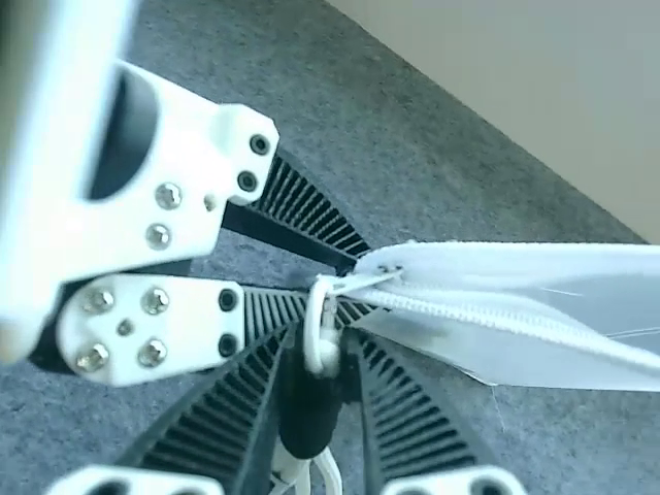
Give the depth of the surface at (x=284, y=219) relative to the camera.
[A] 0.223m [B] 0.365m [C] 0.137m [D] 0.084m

C

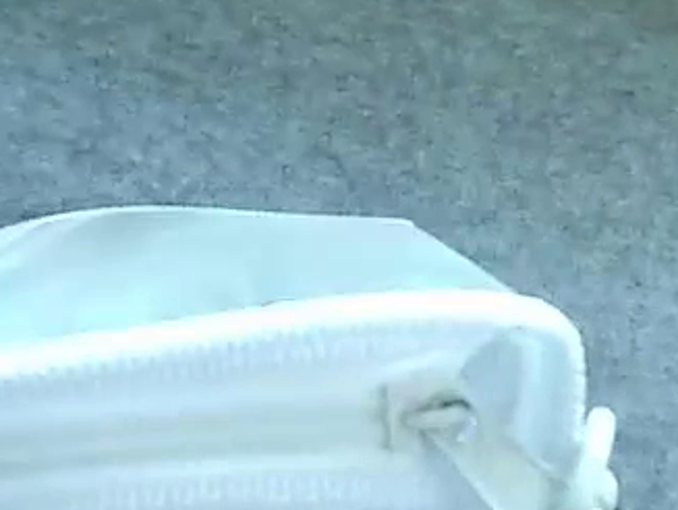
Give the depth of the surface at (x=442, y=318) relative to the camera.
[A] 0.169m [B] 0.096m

B

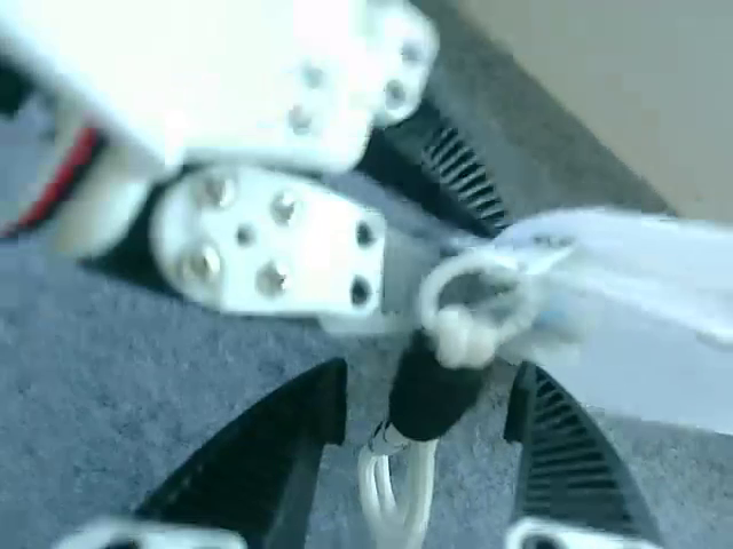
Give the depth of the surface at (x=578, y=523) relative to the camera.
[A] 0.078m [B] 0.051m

A

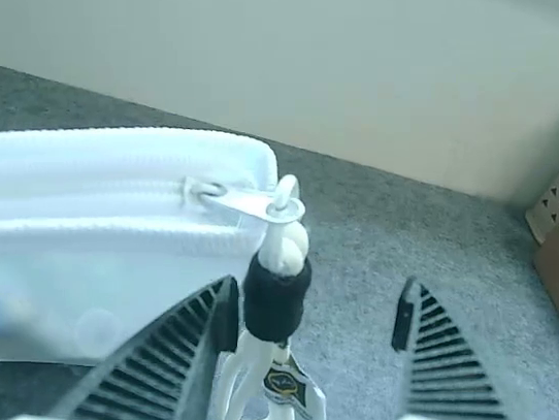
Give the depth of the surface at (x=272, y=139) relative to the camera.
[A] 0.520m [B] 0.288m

A

